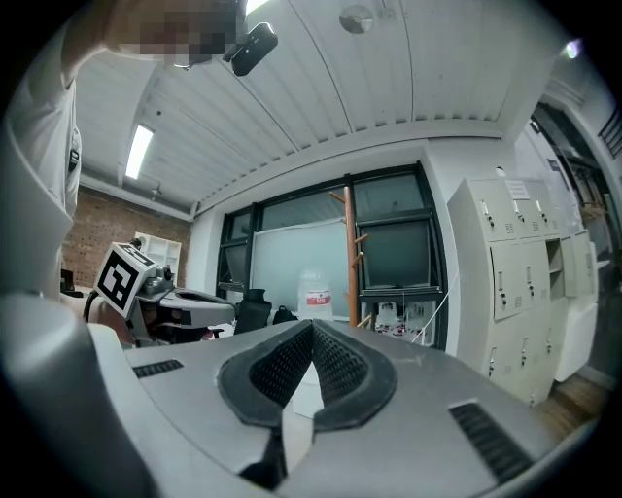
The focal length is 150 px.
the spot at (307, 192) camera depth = 218.4 cm
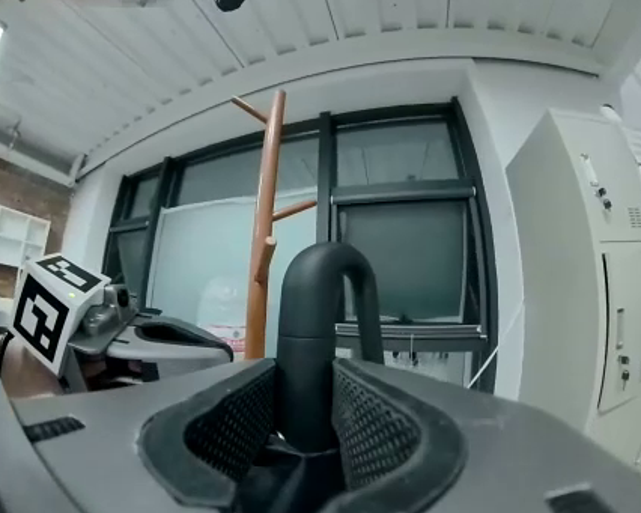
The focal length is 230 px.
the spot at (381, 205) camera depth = 142.0 cm
